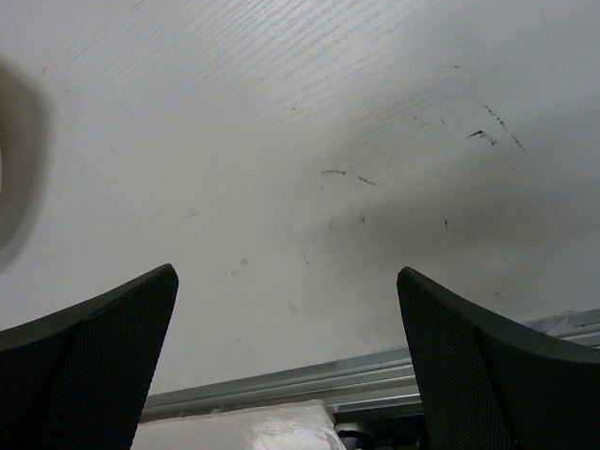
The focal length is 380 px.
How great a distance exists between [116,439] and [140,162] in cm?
21.2

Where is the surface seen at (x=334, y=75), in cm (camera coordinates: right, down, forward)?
(2.0, -8.4, 20.9)

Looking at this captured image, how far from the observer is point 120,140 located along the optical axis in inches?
10.67

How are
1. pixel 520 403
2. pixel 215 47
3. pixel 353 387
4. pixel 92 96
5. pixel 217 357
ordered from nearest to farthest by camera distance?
1. pixel 520 403
2. pixel 215 47
3. pixel 92 96
4. pixel 353 387
5. pixel 217 357

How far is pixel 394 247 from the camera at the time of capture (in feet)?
0.793

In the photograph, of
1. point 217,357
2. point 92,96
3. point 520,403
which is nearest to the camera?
point 520,403

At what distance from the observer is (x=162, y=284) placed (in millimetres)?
134

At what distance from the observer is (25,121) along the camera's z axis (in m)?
0.289

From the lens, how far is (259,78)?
0.731 feet

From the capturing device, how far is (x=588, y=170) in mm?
191

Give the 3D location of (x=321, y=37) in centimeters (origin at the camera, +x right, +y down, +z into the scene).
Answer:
(1.2, -10.2, 20.4)

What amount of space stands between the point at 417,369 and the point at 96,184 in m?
0.276

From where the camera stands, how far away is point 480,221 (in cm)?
21.8

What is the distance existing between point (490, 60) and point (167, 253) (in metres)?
0.257

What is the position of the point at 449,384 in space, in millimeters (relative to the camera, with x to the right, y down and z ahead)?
(39, 42, 96)

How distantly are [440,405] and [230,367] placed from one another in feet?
0.883

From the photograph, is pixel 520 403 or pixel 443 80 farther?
pixel 443 80

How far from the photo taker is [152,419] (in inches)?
16.17

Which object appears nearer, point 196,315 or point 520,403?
point 520,403

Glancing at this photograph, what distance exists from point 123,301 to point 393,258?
0.179 metres

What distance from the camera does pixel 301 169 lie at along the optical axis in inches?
9.40

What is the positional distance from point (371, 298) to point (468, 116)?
13.4 cm

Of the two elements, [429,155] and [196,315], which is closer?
[429,155]
